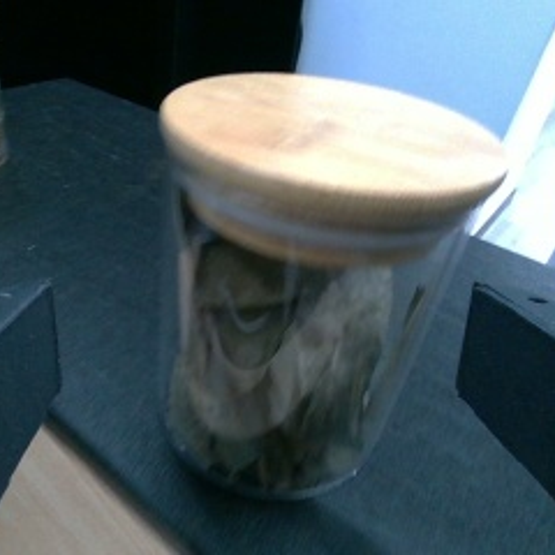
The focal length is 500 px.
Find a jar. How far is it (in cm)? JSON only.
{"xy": [336, 174], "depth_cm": 7.9}
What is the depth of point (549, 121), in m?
3.201
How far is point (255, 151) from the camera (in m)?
0.084
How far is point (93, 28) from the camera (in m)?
1.298
